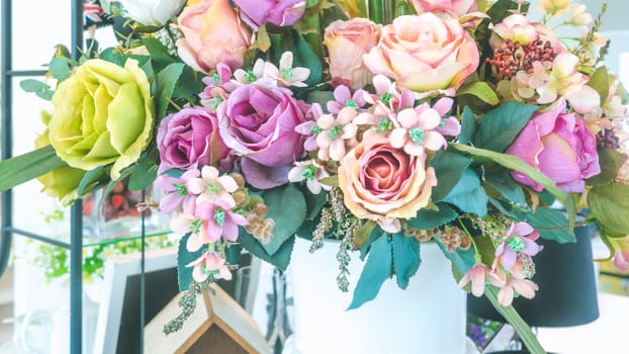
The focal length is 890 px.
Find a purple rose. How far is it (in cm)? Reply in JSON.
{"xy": [263, 133], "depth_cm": 73.0}
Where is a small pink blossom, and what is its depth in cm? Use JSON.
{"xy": [418, 131], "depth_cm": 67.9}
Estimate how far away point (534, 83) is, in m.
0.741
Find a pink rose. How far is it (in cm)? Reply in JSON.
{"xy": [424, 53], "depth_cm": 71.5}
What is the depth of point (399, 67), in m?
0.718
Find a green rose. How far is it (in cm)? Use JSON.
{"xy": [102, 115], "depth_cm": 75.4}
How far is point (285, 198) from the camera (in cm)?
75.0
